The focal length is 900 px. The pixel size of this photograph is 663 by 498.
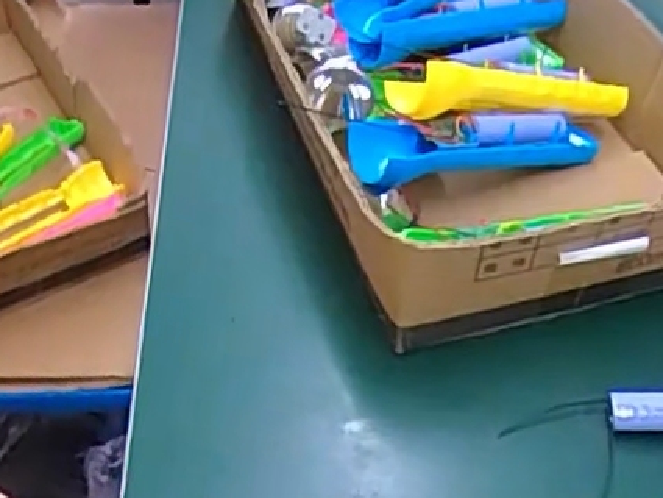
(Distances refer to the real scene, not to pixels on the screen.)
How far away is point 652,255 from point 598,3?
0.214 metres

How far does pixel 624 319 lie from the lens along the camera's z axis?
1.656 ft

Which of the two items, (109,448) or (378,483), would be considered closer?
(378,483)

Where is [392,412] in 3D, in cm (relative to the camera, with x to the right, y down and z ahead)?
(3.1, 8.3, 46.4)

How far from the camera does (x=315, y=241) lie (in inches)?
22.81

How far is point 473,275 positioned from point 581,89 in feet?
0.611

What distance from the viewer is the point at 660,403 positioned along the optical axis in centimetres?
44.3

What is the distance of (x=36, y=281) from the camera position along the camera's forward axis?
2.435ft

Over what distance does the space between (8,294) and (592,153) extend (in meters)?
0.470

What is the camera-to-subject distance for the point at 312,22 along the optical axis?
2.034ft

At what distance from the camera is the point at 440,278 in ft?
1.474

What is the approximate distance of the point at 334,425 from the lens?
18.05 inches

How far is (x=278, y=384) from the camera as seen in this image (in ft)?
1.620

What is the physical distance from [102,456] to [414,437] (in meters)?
0.558

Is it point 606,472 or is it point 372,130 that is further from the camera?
point 372,130

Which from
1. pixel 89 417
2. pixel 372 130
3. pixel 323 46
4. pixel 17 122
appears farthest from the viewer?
pixel 89 417

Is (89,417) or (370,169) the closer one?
(370,169)

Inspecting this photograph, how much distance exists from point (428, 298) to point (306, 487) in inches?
4.38

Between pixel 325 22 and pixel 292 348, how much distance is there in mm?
239

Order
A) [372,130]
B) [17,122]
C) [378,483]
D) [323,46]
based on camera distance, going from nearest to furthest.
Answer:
[378,483] < [372,130] < [323,46] < [17,122]

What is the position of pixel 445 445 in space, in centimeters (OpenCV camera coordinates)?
(5.6, 9.6, 45.0)

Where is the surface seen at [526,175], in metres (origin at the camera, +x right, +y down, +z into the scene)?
(0.121, -0.046, 0.571)

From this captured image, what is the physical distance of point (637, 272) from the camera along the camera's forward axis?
1.601 ft
